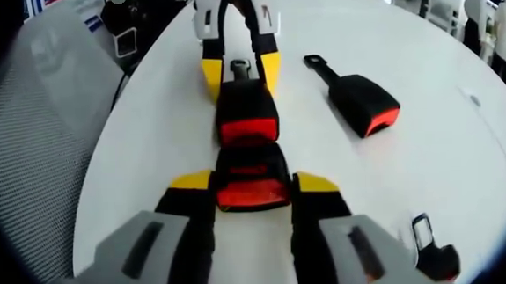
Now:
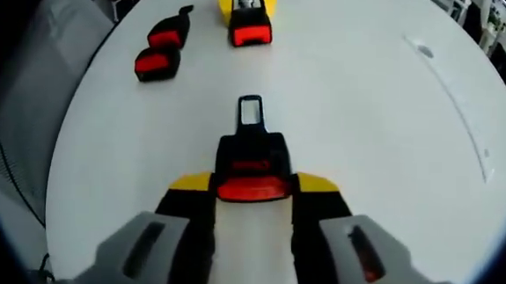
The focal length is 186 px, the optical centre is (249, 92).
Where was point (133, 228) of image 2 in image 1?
on the gripper
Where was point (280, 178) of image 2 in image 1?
on the gripper
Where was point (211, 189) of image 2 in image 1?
on the gripper
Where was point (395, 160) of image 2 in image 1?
out of view
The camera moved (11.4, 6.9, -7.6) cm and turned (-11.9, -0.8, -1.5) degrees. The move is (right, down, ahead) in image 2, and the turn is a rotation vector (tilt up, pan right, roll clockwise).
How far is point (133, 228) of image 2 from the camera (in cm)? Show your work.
Same point in image 1: it moves with the camera, so can't triangulate
Depth ~ 4.5 cm
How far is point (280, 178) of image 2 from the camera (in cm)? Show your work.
Same point in image 1: it moves with the camera, so can't triangulate
Depth ~ 10.2 cm
